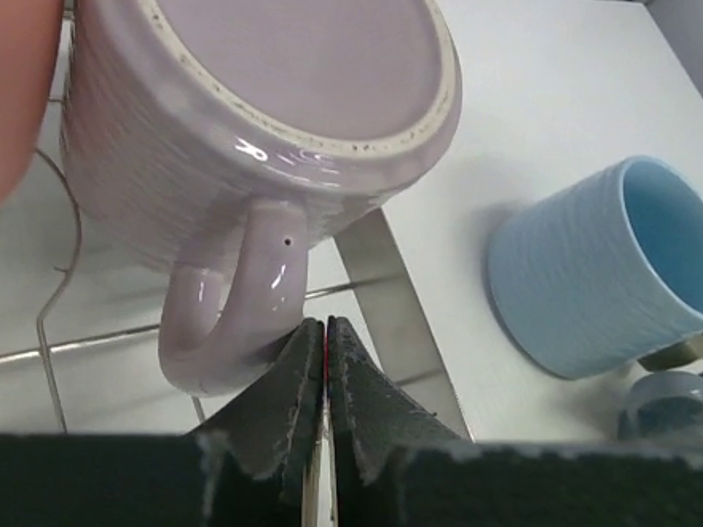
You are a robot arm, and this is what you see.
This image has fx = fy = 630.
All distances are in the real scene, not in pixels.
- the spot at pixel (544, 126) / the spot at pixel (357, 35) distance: 314 mm
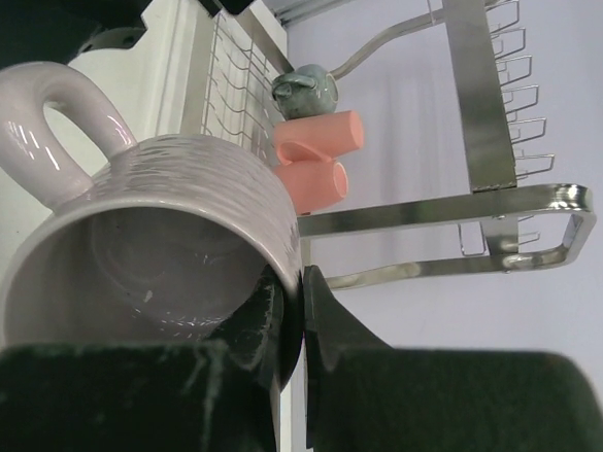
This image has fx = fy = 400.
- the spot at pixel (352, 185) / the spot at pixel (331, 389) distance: 719 mm
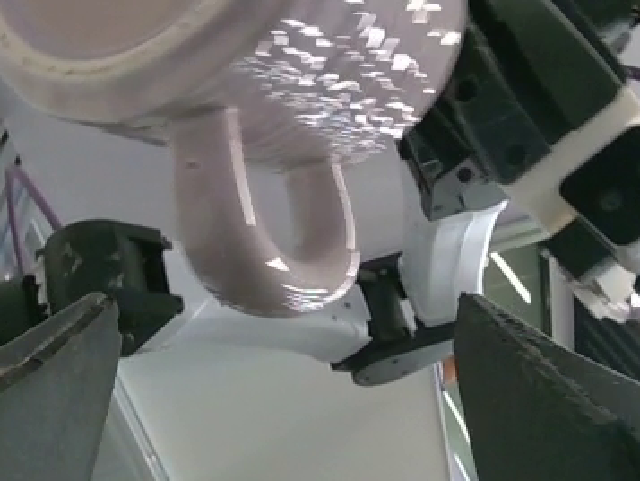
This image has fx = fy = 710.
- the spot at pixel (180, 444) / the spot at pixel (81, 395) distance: 852 mm
